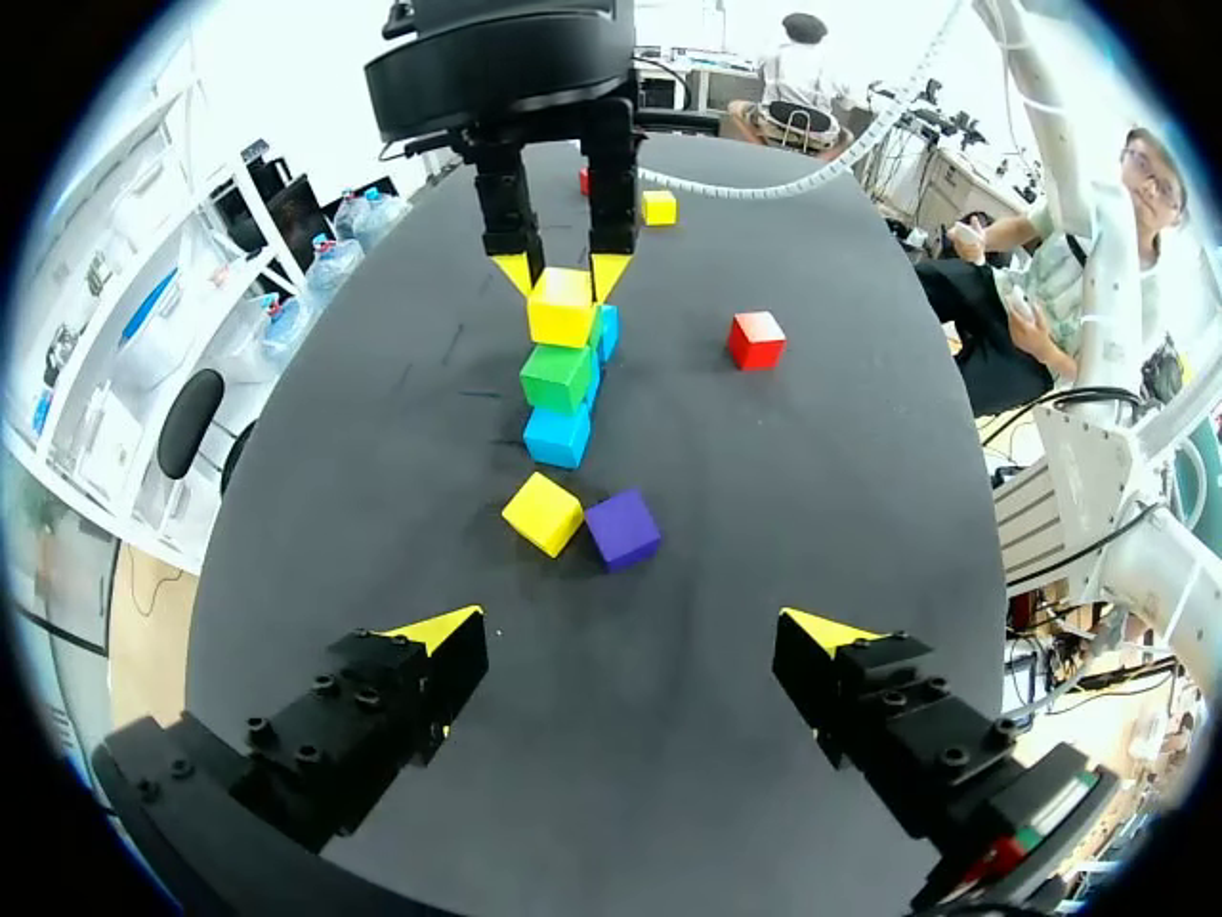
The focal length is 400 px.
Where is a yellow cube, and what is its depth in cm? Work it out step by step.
Location: (545, 514)
Edges: (518, 492), (571, 533)
Span in pixels = √((571 - 518)² + (533 - 492)²) = 67 px
Real span ≈ 3.5 cm
Distance from the camera = focal length × real span / span in pixels = 400 × 3.5 / 67 = 20.9 cm
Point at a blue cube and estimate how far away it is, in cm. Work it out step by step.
Location: (558, 438)
Edges: (555, 412), (561, 467)
Span in pixels = √((561 - 555)² + (467 - 412)²) = 55 px
Real span ≈ 3.3 cm
Distance from the camera = focal length × real span / span in pixels = 400 × 3.3 / 55 = 24.0 cm
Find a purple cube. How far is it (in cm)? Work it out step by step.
Location: (625, 533)
Edges: (595, 543), (651, 517)
Span in pixels = √((651 - 595)² + (543 - 517)²) = 62 px
Real span ≈ 3.1 cm
Distance from the camera = focal length × real span / span in pixels = 400 × 3.1 / 62 = 20.0 cm
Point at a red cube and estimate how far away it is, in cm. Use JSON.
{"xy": [757, 339], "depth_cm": 25.5}
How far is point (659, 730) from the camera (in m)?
0.18
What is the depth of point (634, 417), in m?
0.26
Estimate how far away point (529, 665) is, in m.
0.20
